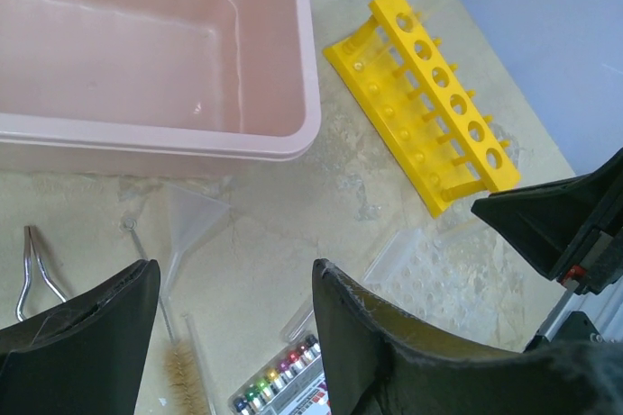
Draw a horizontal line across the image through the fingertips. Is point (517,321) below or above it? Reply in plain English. Point (517,321) appears below the fingertips in the image.
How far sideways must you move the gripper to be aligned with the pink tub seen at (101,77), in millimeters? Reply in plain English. To be in line with the pink tub, the fingertips should slide 130mm to the left.
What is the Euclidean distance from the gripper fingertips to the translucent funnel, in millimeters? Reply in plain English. The translucent funnel is located 213mm from the end effector's fingertips.
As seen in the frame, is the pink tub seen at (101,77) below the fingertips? No.
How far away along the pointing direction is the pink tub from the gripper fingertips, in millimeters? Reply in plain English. The approach depth from the fingertips to the pink tub is about 237mm.
